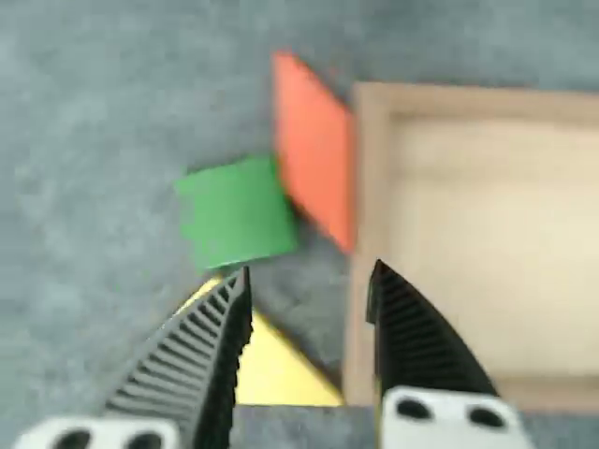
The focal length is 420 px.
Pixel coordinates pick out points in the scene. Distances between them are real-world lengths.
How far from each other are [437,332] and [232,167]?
0.090 m

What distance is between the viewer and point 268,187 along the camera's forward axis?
152 millimetres

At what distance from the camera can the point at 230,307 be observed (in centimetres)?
10.4

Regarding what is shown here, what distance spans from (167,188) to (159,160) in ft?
0.035

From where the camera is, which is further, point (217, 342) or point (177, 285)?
point (177, 285)

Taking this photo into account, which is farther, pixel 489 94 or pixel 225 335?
pixel 489 94

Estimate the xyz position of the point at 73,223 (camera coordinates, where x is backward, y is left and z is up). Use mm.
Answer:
(-160, 84, 1)

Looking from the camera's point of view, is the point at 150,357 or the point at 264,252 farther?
the point at 264,252

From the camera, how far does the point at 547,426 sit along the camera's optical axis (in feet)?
0.585

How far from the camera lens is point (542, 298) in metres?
0.168

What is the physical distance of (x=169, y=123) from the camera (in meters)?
0.157

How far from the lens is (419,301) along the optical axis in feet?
0.346

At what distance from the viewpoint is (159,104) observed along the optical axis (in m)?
0.156

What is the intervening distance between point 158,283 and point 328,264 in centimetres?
6.6

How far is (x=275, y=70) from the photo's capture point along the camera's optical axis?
15.6 centimetres

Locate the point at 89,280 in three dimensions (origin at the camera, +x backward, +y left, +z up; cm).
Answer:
(-16.2, 8.0, -2.1)

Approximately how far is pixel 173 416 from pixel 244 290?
0.041 metres
